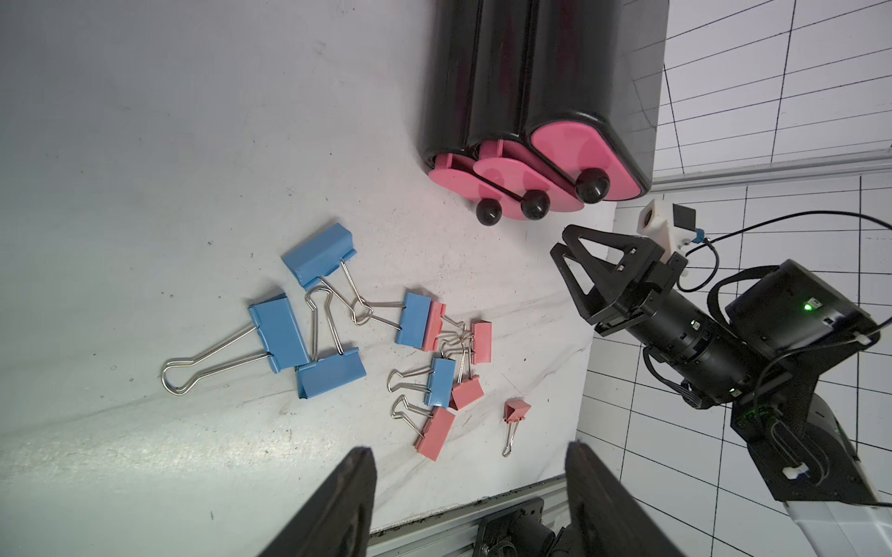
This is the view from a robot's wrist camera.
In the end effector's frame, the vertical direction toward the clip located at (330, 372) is down.
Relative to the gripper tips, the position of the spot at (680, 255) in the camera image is higher.
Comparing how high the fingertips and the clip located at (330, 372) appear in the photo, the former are lower.
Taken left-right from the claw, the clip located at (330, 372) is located 10.7 centimeters to the left.
